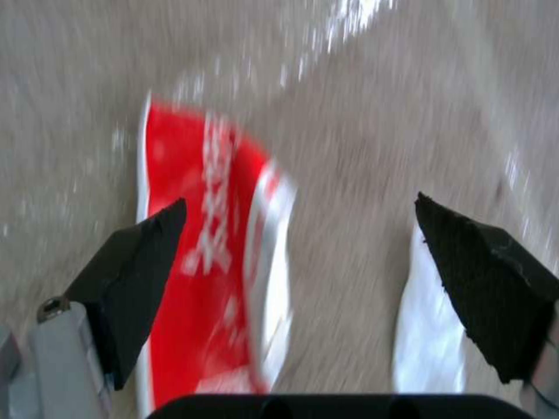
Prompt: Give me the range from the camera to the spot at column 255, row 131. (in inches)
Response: approximately 8.0 inches

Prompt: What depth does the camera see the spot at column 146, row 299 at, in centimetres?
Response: approximately 8.9 centimetres

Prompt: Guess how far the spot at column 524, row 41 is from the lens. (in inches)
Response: approximately 12.8 inches

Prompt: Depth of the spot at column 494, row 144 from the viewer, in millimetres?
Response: approximately 303 millimetres

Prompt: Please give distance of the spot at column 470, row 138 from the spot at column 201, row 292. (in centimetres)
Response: approximately 28.4 centimetres

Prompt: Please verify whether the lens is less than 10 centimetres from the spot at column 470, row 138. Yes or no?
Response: no

